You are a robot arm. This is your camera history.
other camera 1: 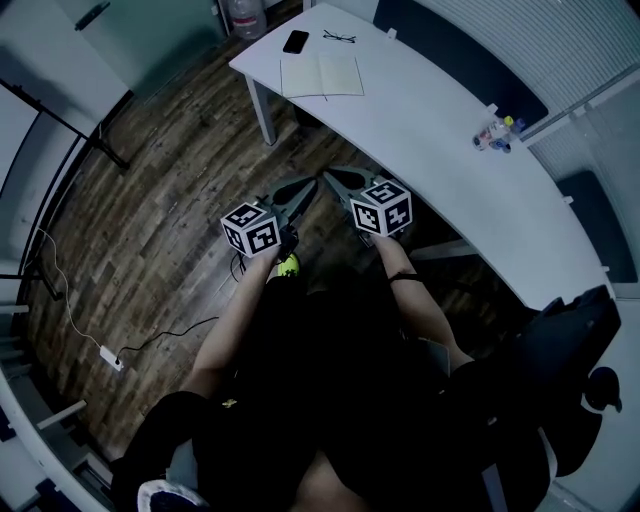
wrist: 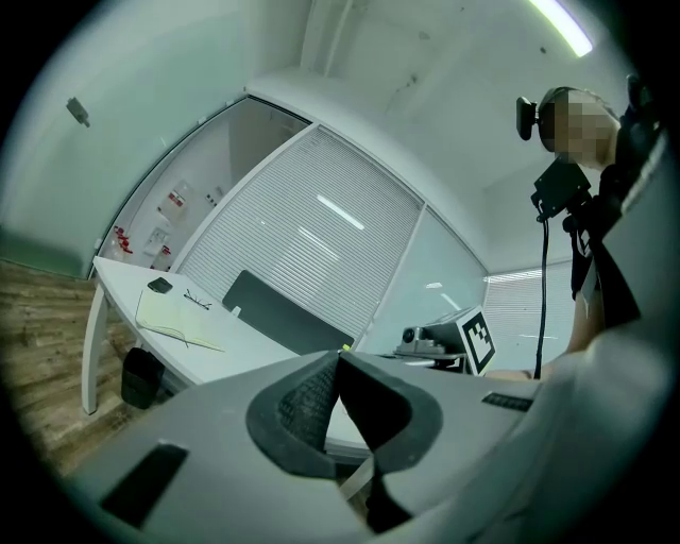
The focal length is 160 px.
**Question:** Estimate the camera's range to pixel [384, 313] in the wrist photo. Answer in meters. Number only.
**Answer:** 1.078

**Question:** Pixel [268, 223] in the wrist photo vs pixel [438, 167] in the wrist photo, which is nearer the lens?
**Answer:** pixel [268, 223] in the wrist photo

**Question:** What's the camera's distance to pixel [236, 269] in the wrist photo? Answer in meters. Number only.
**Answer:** 0.874

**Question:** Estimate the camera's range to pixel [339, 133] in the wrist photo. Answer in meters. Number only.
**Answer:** 1.184

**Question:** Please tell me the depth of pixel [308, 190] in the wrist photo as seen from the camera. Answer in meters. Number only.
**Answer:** 1.068

